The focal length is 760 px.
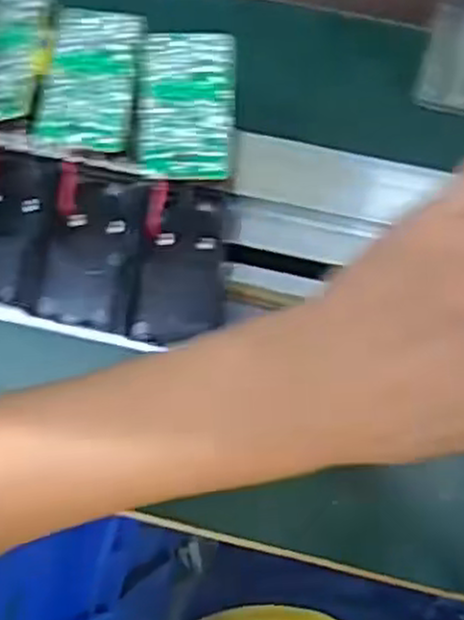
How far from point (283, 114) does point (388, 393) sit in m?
0.20

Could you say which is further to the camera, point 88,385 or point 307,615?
point 307,615

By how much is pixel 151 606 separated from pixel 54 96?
66.1 centimetres

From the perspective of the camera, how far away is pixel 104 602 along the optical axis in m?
0.74

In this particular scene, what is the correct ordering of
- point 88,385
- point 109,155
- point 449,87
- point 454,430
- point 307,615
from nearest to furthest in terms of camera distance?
point 454,430 < point 88,385 < point 109,155 < point 449,87 < point 307,615

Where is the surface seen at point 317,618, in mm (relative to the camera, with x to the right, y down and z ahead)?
(57, 207, 505)

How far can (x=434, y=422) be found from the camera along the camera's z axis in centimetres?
28.0

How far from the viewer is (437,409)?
27.9 cm

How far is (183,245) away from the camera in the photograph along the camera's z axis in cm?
35.9

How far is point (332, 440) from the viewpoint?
286 millimetres

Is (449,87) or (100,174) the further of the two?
(449,87)

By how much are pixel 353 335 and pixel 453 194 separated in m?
0.07

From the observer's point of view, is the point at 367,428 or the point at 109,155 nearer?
the point at 367,428

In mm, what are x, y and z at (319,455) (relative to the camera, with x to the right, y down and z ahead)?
(33, 55, 287)

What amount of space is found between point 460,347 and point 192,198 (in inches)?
5.62

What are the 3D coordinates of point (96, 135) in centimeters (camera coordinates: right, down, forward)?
(-5.9, -7.7, 34.2)

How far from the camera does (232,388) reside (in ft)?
0.95

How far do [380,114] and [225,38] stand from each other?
11.7 cm

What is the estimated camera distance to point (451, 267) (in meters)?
0.27

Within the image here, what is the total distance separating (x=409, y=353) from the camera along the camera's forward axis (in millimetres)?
277

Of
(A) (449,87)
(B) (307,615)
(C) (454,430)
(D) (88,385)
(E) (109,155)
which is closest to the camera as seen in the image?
(C) (454,430)

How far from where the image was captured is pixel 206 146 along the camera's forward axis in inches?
13.13
